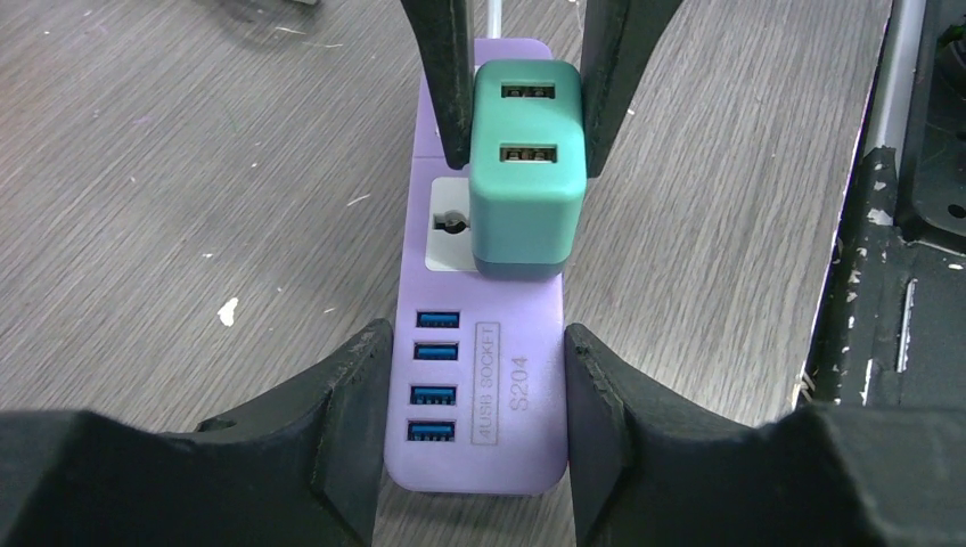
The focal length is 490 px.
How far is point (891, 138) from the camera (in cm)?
20.9
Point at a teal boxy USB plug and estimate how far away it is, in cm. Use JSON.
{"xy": [527, 154], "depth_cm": 11.0}
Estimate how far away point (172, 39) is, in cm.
24.6
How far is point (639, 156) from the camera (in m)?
0.208
